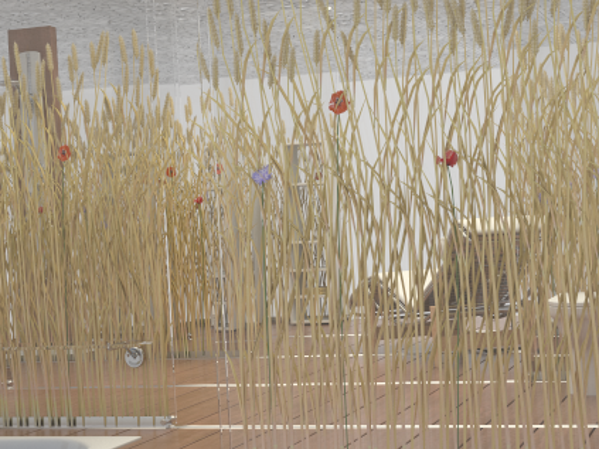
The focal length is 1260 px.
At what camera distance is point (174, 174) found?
813cm

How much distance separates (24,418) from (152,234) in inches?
40.7

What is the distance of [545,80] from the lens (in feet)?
11.7

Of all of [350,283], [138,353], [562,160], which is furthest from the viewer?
[138,353]

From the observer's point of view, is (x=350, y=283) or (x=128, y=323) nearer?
(x=350, y=283)

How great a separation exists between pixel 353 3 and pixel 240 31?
0.38 metres

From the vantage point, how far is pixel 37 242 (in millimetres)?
5601

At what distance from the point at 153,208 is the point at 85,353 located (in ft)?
2.33

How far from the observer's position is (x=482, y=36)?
3.63m

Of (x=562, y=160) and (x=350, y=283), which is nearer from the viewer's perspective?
(x=562, y=160)

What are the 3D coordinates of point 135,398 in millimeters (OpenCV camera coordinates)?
(-704, 748, 5451)

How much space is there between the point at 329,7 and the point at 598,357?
4.29 feet

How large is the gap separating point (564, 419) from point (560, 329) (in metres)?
0.26

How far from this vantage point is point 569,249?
3557 millimetres

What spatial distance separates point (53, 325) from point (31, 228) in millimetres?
436

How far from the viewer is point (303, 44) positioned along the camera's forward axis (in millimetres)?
3822

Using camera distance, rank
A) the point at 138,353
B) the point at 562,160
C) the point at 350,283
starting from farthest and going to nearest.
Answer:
the point at 138,353 > the point at 350,283 > the point at 562,160

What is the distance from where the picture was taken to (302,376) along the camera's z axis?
152 inches

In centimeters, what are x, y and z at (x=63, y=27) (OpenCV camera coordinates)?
(-103, -86, 553)

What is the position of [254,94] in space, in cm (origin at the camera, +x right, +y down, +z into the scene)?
(-14, -40, 388)

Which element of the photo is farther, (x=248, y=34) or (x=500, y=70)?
(x=248, y=34)

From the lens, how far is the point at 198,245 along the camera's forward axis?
26.5ft

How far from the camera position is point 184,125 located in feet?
26.5
